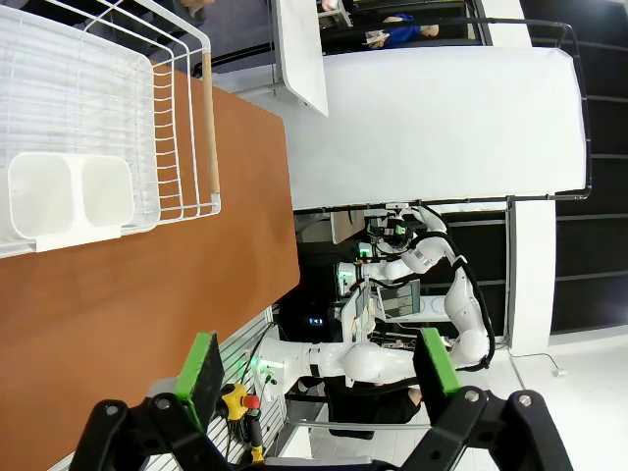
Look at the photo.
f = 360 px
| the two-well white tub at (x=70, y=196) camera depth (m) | 0.27 |
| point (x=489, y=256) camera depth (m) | 4.18 |
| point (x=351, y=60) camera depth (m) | 1.64 |
